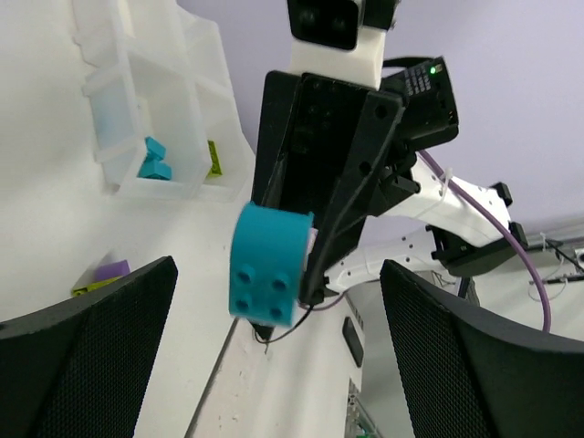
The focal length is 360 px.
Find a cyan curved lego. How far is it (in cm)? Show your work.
Position in the image: (270, 237)
Edges: (255, 321), (276, 210)
Size in pixels = sqrt((276 - 255)^2 + (321 - 210)^2) = 113 px
Actual size ≈ 5.0 cm
Depth = focal length * actual size / size in pixels = 360 * 5.0 / 113 = 15.9 cm
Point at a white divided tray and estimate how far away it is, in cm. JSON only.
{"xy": [159, 84], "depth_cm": 51.3}
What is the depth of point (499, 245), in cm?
47.3
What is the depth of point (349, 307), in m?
1.14
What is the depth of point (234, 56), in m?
0.73
